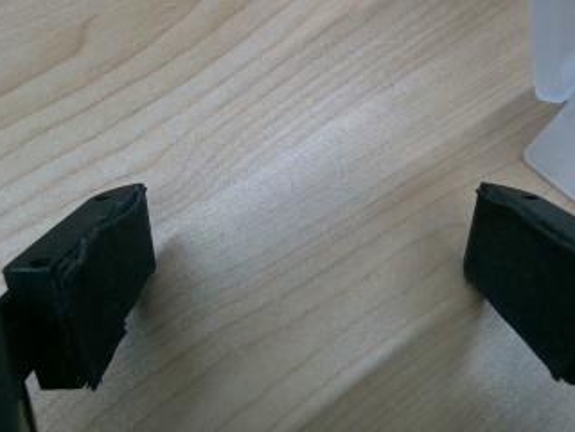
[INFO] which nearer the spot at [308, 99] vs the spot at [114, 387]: The spot at [114, 387]
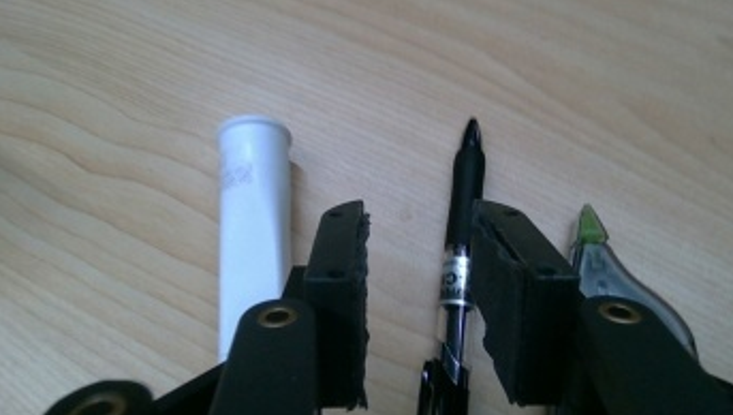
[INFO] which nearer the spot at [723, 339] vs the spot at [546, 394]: The spot at [546, 394]
